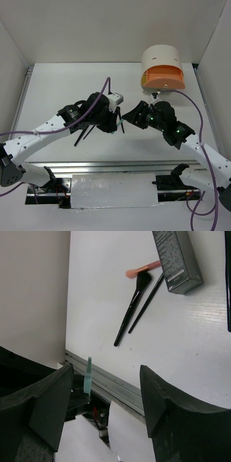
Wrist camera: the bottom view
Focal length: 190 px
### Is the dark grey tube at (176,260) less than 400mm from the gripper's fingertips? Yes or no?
Yes.

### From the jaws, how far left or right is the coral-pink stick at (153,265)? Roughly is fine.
Right: 8cm.

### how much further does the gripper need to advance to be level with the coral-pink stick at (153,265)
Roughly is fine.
28cm.

